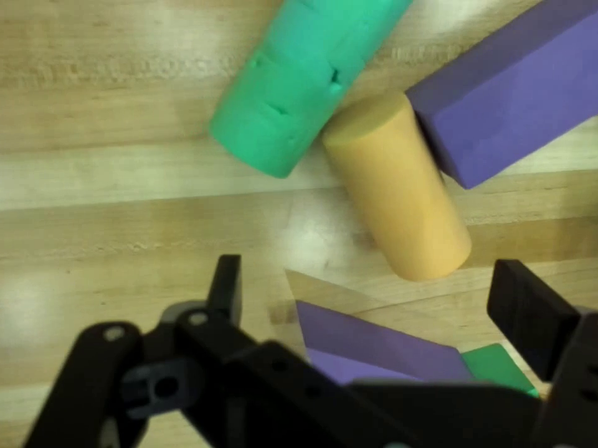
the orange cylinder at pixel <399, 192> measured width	3.5 cm
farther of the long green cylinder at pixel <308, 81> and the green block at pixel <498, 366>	the green block
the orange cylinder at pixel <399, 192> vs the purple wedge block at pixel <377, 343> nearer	the orange cylinder
